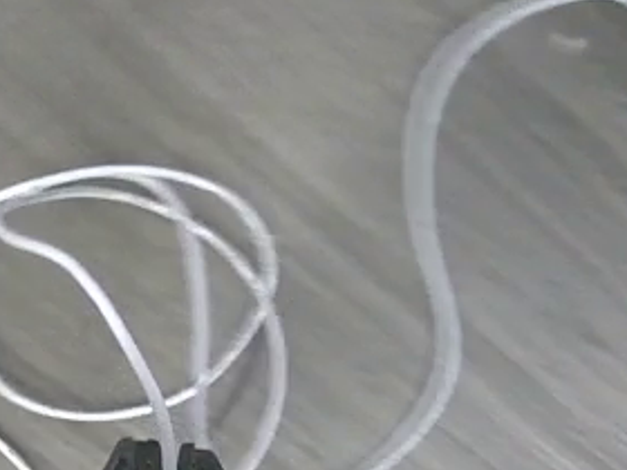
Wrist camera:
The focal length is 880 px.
- the spot at (527, 377) z distance from camera: 19.9 cm
- deeper object, the spot at (536, 437) vs the spot at (124, 106): the spot at (536, 437)
- depth reading for the spot at (193, 249): 18.0 cm
- camera depth of the spot at (408, 175): 18.8 cm
- camera-to-spot at (569, 106) distance: 19.3 cm
